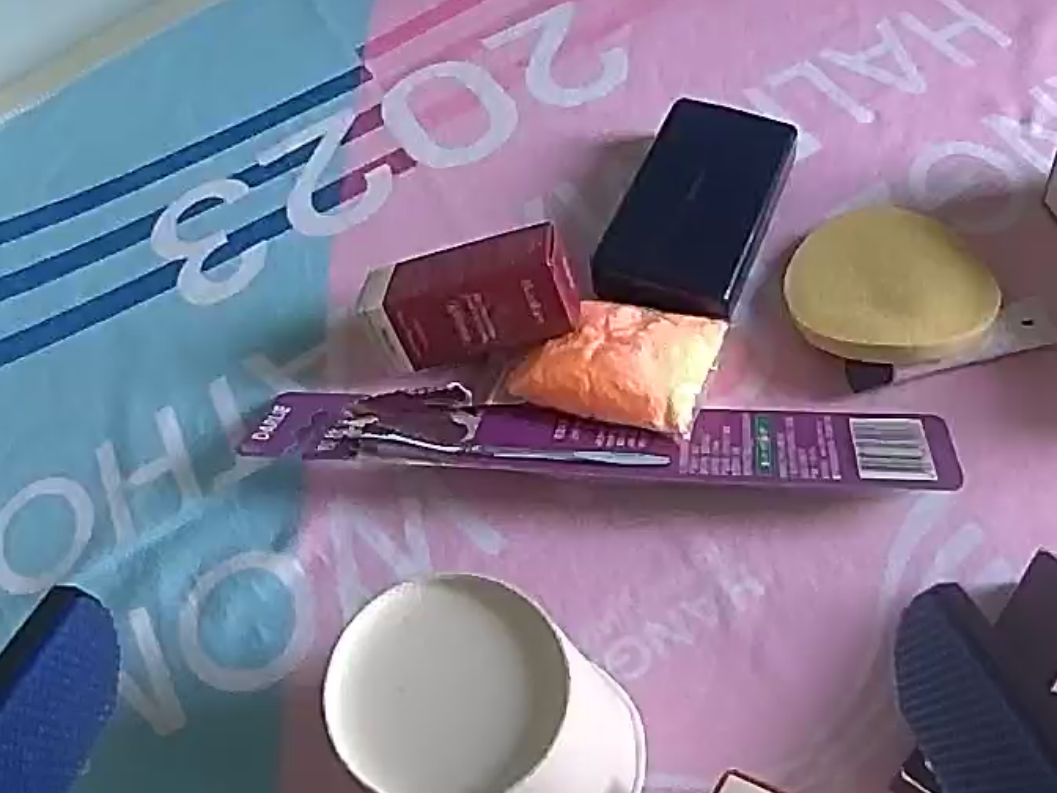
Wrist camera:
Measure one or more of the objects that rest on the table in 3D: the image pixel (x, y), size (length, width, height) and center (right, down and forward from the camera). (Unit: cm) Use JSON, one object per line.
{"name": "dark red box", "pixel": [513, 290], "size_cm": [7.1, 3.0, 4.4], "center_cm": [-1.9, -2.8, 32.1]}
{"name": "purple toothbrush package", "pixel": [436, 425], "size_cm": [22.4, 3.3, 2.2], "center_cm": [2.1, 1.3, 30.1]}

